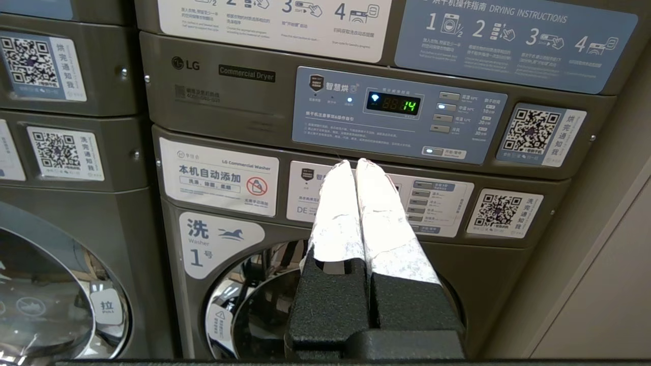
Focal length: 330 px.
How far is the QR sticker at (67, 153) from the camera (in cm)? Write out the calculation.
Actual span ≈ 9.7 cm
Edge pixels: (34, 151), (99, 156)
Span in the image = √((99 - 34)² + (156 - 151)²) = 65 px
Depth = focal length · actual span / span in the image = 330 · 9.7 / 65 = 49.2 cm
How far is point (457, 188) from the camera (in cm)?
49.4
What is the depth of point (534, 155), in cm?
47.5
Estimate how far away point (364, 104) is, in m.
0.433
